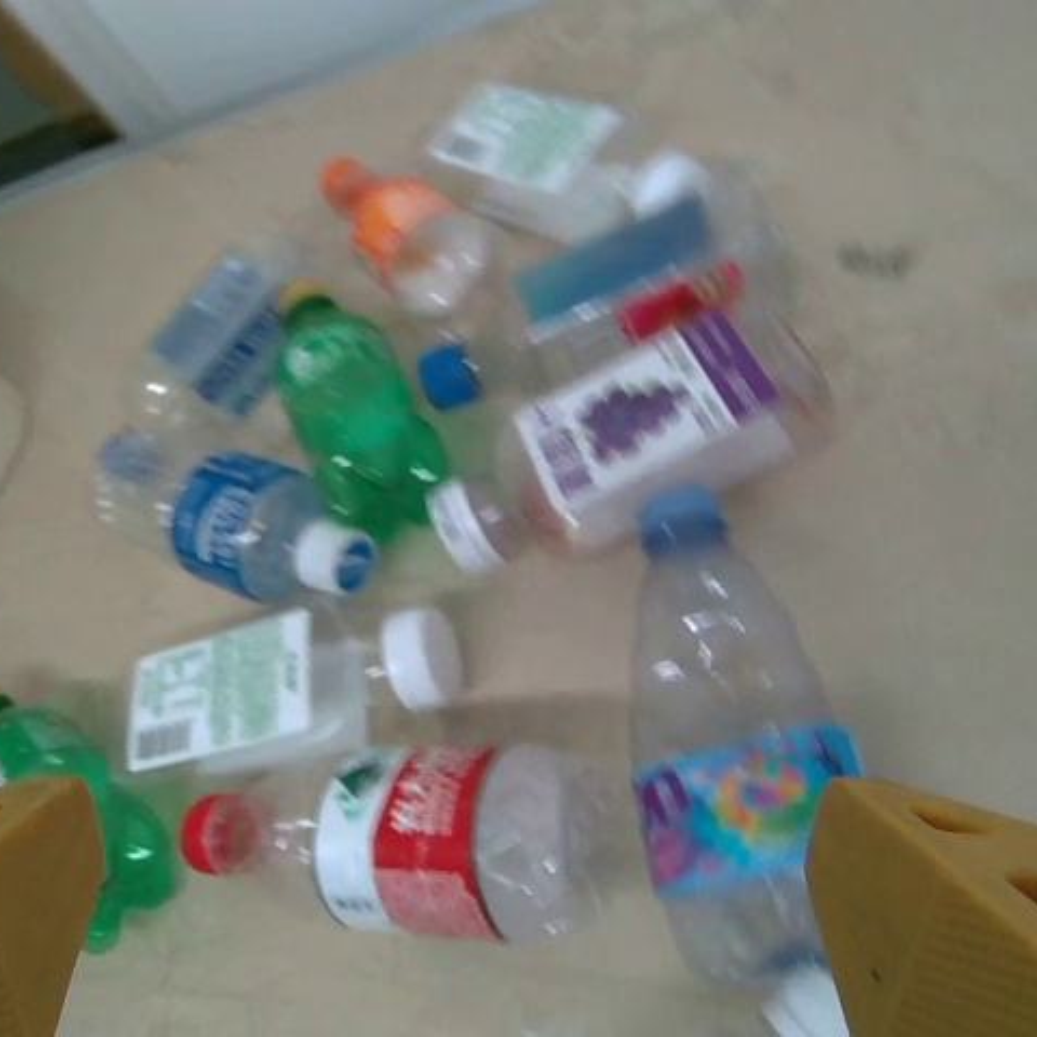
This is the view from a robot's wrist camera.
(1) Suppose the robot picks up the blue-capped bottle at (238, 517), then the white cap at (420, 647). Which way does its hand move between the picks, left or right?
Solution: right
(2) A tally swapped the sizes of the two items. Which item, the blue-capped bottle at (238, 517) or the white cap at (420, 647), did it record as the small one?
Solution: the blue-capped bottle
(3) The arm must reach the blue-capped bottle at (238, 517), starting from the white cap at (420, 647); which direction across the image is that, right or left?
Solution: left
